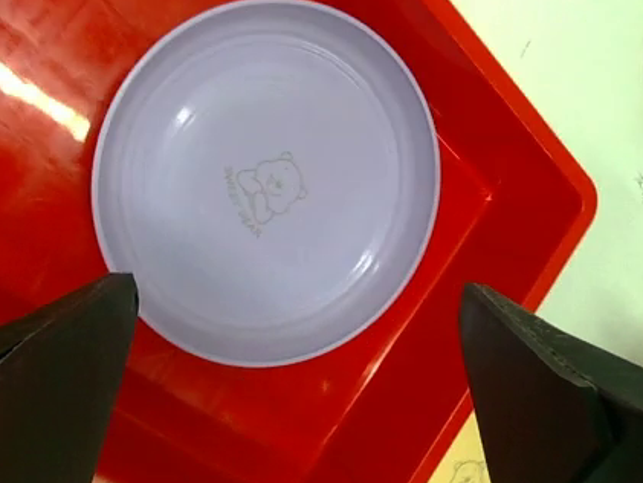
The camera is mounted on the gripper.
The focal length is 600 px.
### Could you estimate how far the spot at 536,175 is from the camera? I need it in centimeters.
36.6 cm.

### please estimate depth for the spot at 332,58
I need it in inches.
13.0 in.

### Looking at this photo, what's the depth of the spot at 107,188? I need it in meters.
0.286 m.

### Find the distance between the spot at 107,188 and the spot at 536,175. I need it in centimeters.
24.8 cm.

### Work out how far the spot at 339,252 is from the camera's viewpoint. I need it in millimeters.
353 mm.

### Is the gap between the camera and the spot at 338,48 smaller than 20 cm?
No.

